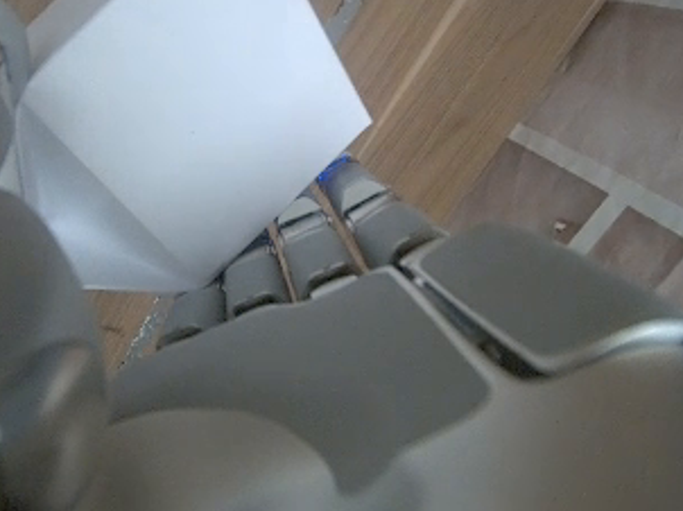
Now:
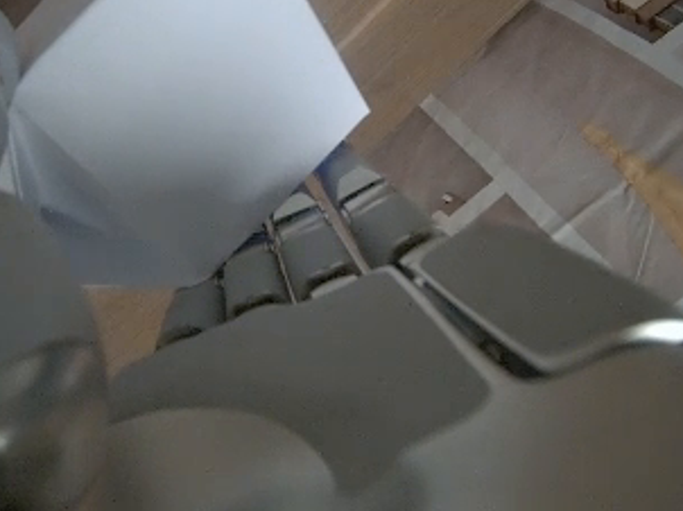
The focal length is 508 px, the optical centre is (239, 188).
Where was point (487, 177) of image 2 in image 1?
[601, 193]
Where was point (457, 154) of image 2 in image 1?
[562, 177]
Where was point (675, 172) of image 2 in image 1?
out of view
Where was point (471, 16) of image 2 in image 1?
[537, 35]
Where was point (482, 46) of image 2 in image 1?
[563, 60]
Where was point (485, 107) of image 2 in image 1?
[580, 120]
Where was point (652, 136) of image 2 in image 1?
out of view
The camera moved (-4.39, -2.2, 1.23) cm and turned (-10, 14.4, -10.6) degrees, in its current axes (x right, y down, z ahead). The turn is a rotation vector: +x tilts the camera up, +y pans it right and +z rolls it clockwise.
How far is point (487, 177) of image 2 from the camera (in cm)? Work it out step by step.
Same point in image 1: (601, 193)
Lens distortion: small
Corrected for the turn = (601, 193) rotated by (10, -14.4, 10.6) degrees = (438, 157)
Disparity in x = 438 − 487 = -49 px
Pixels from centre = 438 − 239 = 199 px
Depth = (focal length × move right − pixels from centre × move ahead) / disparity = (508 × (-4.39) − 199 × 1.23) / (-49) = (-2230.12 − 244.77) / (-49) = -2474.89 / (-49) = 50.5 cm
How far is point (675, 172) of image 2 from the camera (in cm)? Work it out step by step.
Same point in image 1: out of view, so can't triangulate
Estimated depth ≈ 42.4 cm
